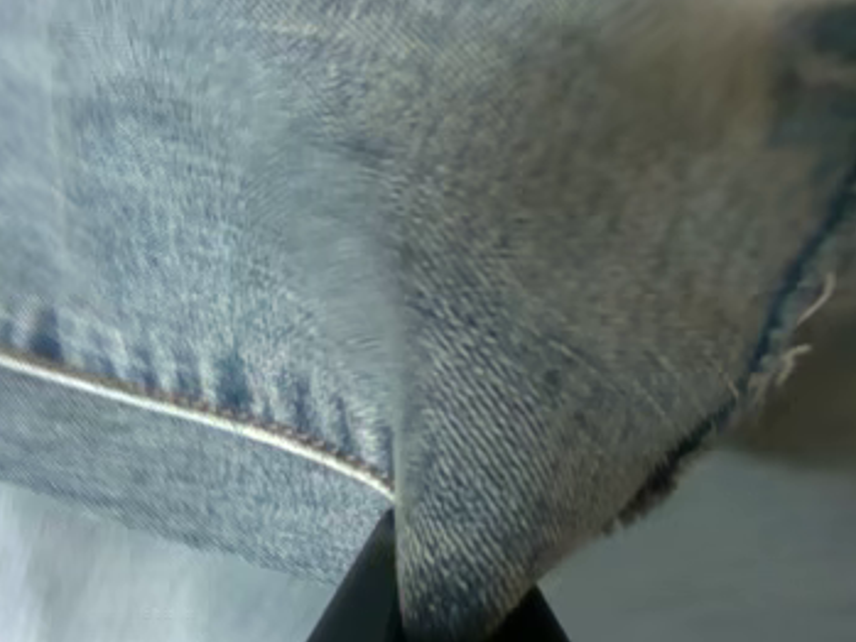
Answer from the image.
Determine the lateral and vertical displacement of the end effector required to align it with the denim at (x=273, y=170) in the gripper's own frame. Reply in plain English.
In the gripper's frame, pointing the fingers straight at the denim at (x=273, y=170) calls for a shift of 0.029 metres left and 0.028 metres up.
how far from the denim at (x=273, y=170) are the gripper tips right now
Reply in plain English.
From the end effector fingertips to the denim at (x=273, y=170) it is 0.072 metres.
